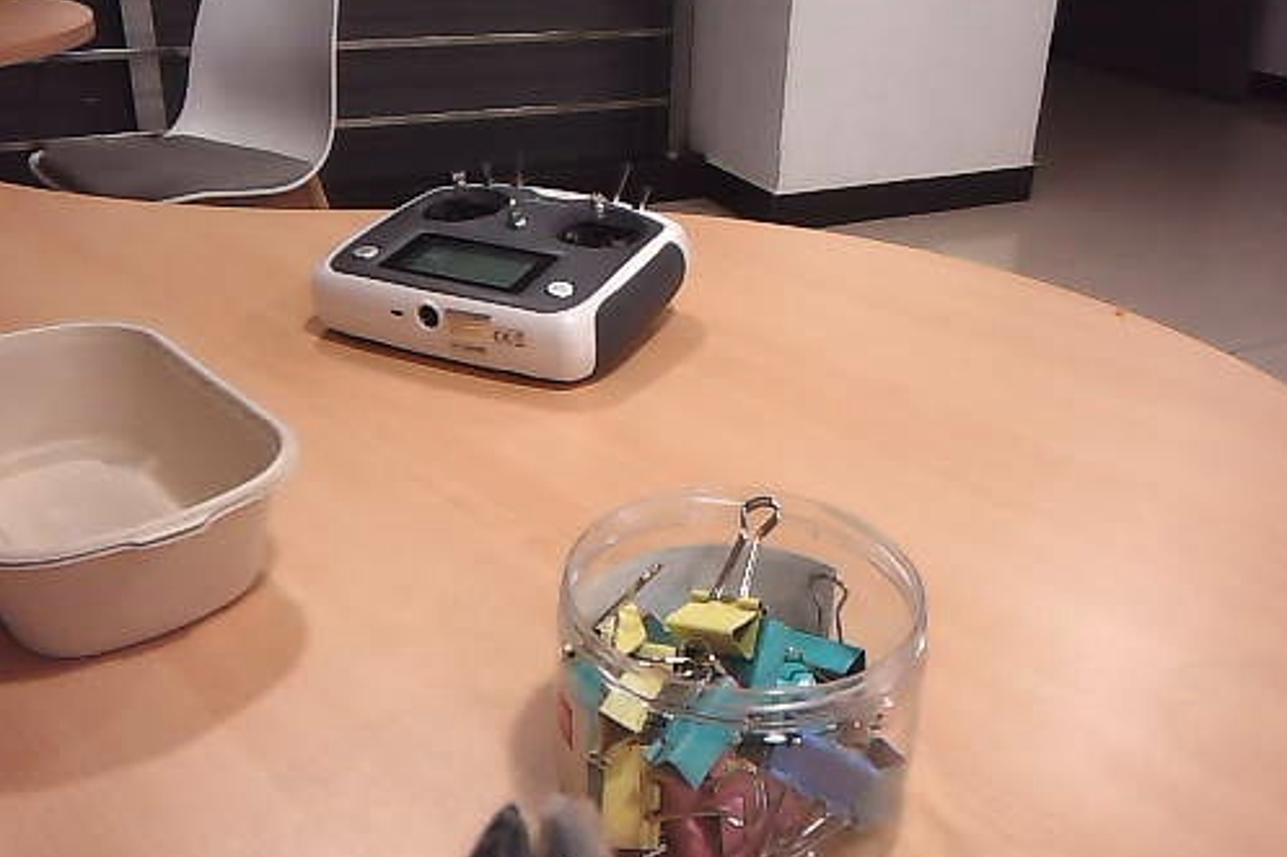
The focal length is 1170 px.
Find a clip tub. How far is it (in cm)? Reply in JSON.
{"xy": [744, 700], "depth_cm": 27.7}
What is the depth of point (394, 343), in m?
0.602
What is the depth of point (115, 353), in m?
0.501
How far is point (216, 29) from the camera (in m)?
2.269
